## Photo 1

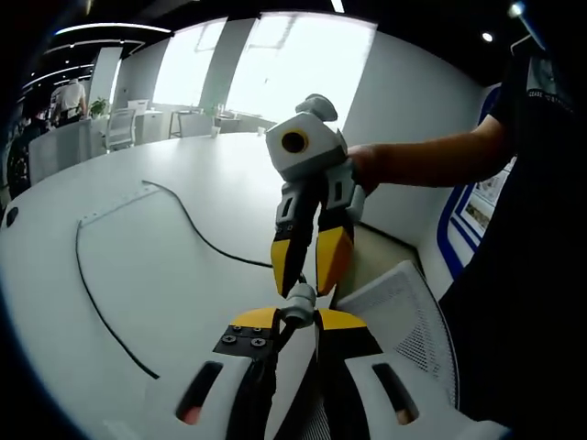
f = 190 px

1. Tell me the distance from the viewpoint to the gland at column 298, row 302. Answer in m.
0.115
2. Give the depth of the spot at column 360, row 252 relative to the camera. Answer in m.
1.958
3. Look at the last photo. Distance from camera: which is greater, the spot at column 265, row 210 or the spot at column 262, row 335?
spot at column 265, row 210
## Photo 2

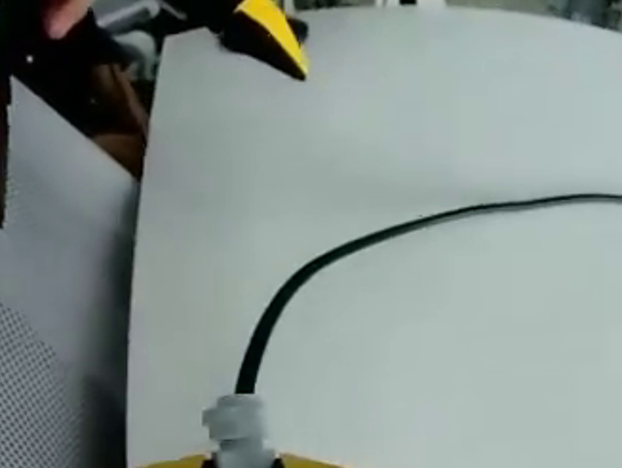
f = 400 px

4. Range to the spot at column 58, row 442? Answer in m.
0.172
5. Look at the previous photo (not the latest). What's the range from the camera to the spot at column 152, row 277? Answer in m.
0.269
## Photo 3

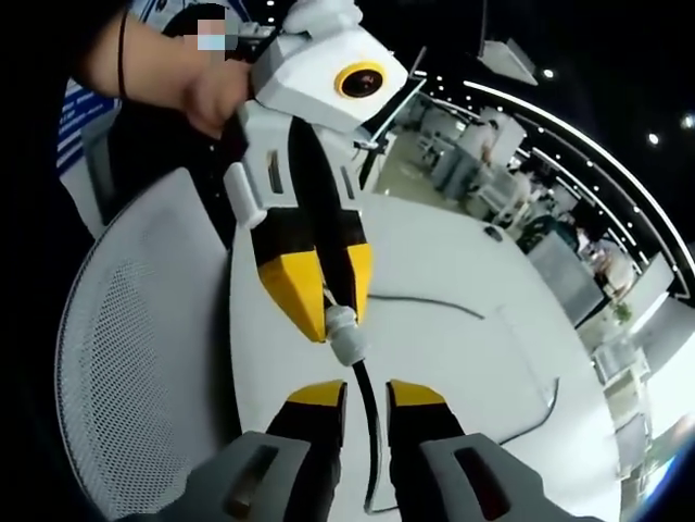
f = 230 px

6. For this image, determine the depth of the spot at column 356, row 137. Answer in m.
0.552
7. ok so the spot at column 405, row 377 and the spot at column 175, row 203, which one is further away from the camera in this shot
spot at column 405, row 377
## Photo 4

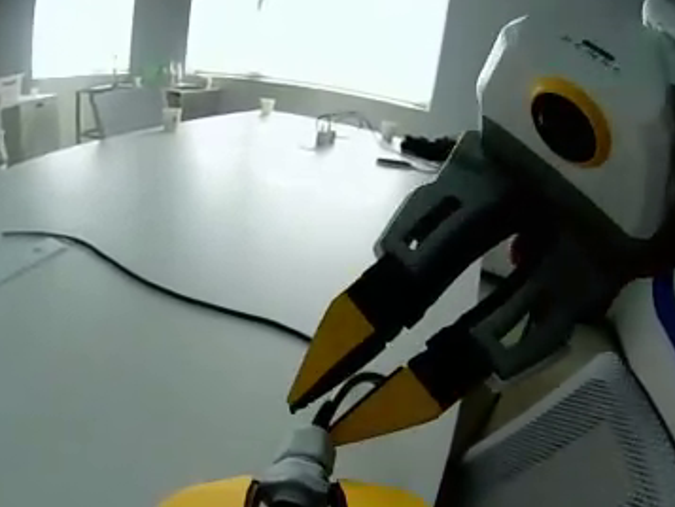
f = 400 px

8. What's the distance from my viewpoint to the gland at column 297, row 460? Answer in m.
0.113
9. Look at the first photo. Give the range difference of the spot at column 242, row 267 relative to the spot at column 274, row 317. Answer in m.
0.272
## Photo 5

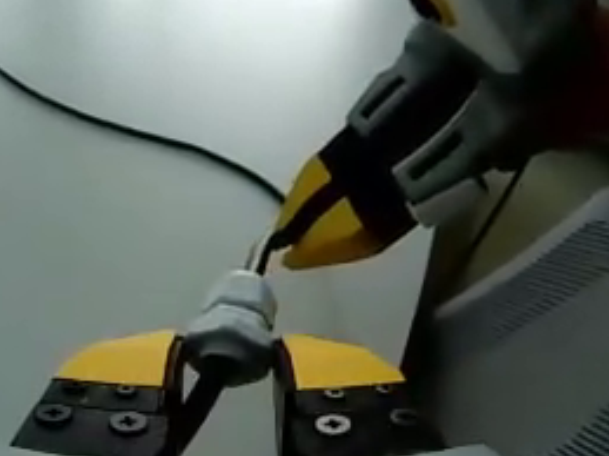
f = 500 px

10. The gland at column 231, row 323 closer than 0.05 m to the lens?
nope
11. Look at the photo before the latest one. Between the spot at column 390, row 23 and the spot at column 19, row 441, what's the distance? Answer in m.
2.649
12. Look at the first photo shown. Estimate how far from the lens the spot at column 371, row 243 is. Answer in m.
2.174
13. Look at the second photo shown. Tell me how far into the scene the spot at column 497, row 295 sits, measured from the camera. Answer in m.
0.228
